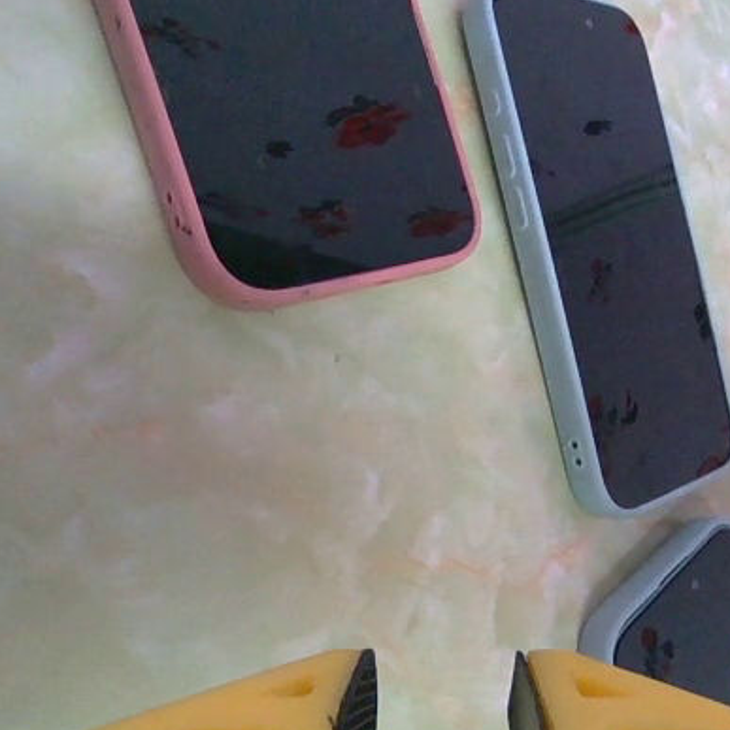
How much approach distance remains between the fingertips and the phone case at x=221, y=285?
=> 61 mm
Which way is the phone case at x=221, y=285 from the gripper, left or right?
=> left
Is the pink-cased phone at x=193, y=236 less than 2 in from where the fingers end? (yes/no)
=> no
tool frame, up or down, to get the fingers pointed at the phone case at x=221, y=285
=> up
